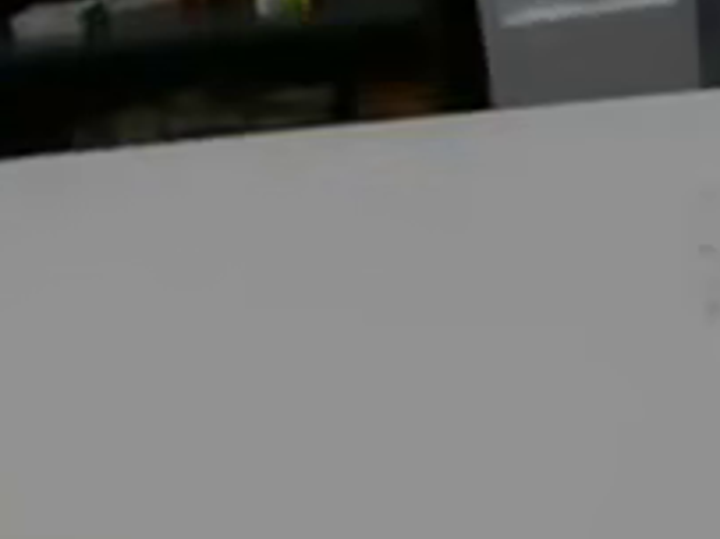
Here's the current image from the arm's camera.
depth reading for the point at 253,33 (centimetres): 182.6
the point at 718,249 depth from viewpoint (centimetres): 50.1
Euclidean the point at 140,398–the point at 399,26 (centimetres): 133.7
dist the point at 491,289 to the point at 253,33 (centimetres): 137.4
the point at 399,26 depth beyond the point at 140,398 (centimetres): 126.4
